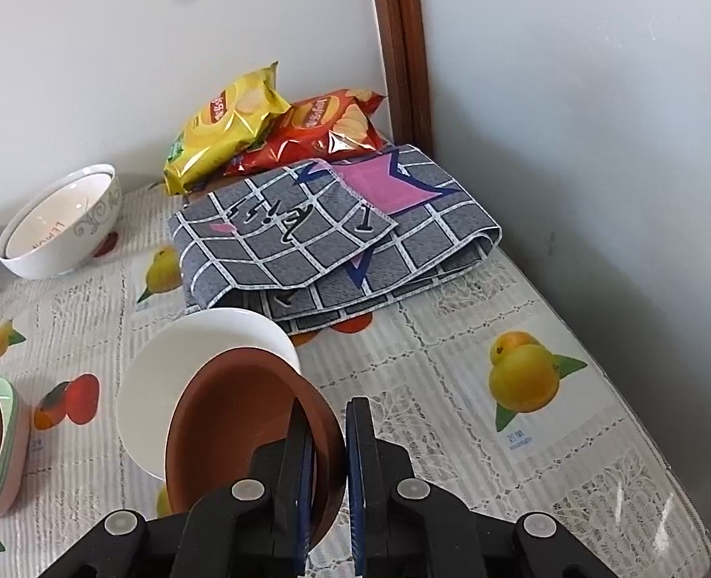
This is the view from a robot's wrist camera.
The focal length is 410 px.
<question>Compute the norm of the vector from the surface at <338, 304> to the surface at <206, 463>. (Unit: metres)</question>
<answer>Roughly 0.201 m in a straight line.</answer>
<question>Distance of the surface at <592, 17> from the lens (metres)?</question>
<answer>Roughly 0.258 m from the viewpoint.</answer>
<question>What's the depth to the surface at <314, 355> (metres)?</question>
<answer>The depth is 0.302 m.</answer>
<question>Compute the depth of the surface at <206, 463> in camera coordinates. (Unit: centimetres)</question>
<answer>It's 11.8 cm away.</answer>
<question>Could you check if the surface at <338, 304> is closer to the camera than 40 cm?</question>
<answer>Yes</answer>
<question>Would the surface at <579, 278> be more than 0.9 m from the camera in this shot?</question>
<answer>No</answer>
